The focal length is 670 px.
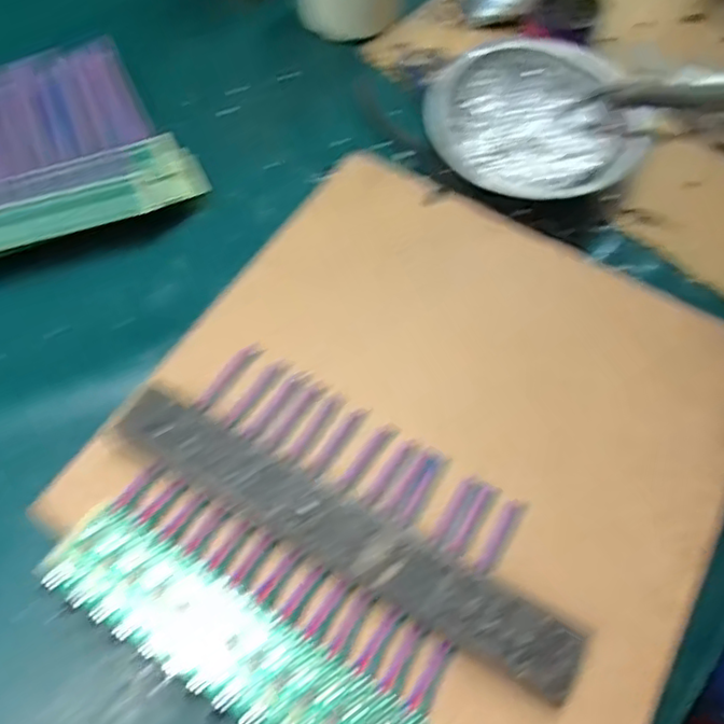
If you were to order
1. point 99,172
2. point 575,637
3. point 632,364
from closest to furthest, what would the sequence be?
point 575,637 → point 632,364 → point 99,172

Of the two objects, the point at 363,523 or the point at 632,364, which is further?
the point at 632,364

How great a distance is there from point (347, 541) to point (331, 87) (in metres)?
0.333

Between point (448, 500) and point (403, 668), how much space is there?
70 mm

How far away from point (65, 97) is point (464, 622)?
1.230 feet

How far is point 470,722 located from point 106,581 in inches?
6.01

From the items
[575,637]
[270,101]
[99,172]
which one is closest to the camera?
[575,637]

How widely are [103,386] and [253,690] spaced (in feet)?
0.567

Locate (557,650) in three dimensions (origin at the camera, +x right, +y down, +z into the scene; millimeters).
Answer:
(75, 110, 253)

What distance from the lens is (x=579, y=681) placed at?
26.0 cm

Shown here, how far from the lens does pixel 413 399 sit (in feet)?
1.075

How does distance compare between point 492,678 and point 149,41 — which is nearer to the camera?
point 492,678

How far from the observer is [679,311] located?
13.10 inches

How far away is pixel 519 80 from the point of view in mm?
440

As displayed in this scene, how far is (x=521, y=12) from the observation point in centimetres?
46.8

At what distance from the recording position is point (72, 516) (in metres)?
0.280

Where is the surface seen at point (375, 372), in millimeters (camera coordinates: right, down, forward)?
(7, 5, 331)

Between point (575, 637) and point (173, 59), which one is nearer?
point (575, 637)

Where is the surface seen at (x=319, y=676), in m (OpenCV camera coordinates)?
(-0.016, 0.121, 0.257)

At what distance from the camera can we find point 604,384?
32.3 cm

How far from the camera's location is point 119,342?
360 mm

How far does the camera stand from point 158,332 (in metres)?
0.365

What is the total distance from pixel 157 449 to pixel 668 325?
250mm
